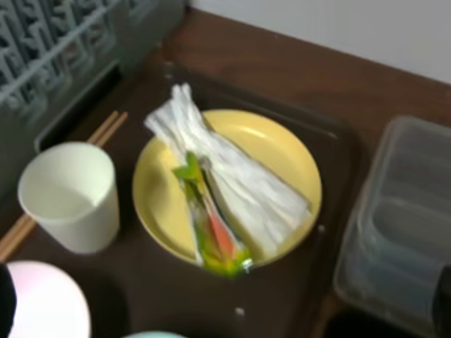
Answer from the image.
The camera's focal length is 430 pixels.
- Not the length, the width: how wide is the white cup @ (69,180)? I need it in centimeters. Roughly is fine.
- 10 cm
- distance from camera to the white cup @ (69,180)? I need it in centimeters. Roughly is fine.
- 39 cm
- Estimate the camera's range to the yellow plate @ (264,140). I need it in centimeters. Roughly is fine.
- 47 cm
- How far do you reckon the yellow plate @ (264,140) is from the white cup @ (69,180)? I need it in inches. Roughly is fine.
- 8 in
